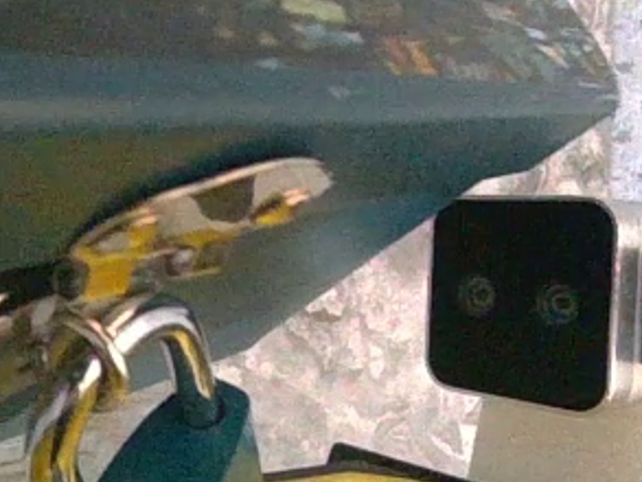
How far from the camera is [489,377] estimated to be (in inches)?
7.35

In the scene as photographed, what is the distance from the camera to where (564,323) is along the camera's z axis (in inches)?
6.94

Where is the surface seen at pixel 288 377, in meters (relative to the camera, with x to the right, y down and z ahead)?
(-0.012, 0.045, 0.287)

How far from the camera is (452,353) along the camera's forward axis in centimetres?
19.2

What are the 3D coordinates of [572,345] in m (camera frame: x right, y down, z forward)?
(0.049, 0.020, 0.175)

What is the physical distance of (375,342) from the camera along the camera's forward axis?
13.32 inches

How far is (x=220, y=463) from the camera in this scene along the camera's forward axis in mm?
85

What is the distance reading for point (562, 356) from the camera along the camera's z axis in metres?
0.176

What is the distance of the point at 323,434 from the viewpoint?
1.005 ft

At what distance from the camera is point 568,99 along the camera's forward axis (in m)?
0.108

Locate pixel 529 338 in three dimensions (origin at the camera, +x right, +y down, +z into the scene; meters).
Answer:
(0.042, 0.020, 0.181)

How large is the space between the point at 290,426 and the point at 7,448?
0.116 m

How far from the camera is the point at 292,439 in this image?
289 millimetres
